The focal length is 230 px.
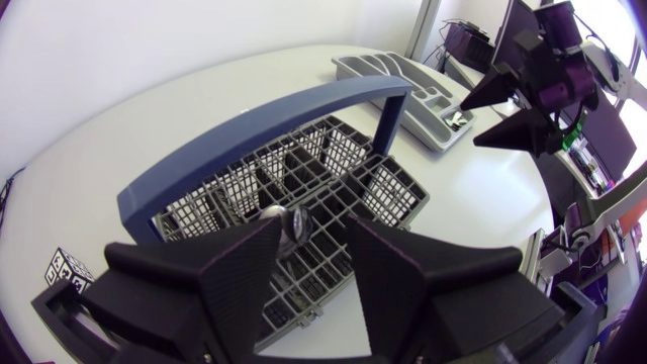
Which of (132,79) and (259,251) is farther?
(132,79)

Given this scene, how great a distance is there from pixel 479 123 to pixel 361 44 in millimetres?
634

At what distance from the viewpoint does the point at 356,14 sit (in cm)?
78.9

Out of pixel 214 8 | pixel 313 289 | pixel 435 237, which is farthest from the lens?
pixel 214 8

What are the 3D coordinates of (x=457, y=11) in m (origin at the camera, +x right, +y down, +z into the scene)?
(1.153, -1.234, 1.262)

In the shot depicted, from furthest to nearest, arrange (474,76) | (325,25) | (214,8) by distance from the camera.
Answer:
(474,76)
(325,25)
(214,8)

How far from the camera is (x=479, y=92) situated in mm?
231

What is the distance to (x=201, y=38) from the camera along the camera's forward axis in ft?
1.662

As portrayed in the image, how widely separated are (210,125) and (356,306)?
1.273 feet

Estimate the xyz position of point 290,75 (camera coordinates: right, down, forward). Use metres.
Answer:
(-0.061, -0.236, 0.568)

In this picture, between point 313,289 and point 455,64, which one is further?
point 455,64

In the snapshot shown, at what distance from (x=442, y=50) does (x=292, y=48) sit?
1.009 m

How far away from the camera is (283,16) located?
24.38 inches

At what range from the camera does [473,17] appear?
51.87 inches

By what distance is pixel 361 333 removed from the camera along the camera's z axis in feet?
0.688

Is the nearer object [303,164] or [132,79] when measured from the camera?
[303,164]

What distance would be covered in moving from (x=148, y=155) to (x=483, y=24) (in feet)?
7.629

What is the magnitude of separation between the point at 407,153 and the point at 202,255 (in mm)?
432

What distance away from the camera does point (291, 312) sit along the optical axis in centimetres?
12.7

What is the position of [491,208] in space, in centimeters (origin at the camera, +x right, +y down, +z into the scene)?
(35.9, 8.8, 35.5)

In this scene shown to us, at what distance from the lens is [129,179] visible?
0.297 m

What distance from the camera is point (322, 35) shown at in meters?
0.774

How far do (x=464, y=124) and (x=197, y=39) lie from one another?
75.6 cm
